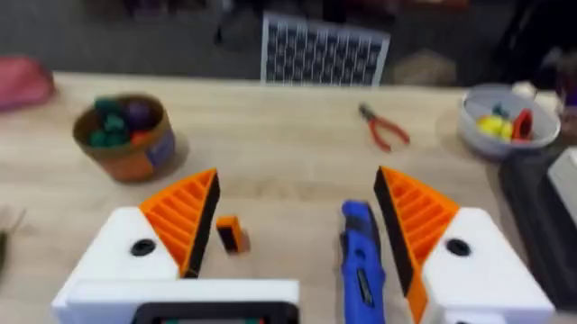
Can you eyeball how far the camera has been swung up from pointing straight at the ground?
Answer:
41°.
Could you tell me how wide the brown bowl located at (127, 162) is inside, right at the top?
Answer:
12 centimetres.
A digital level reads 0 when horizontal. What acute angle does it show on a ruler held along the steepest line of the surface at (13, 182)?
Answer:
0°.
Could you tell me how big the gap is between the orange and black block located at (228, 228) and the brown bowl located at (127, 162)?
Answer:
18 centimetres.
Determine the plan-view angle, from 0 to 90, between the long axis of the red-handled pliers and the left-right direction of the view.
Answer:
65°.
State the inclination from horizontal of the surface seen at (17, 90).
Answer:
71°.
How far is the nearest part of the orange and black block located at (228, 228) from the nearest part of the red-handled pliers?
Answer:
30 centimetres.
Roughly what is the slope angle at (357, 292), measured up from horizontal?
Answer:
22°.
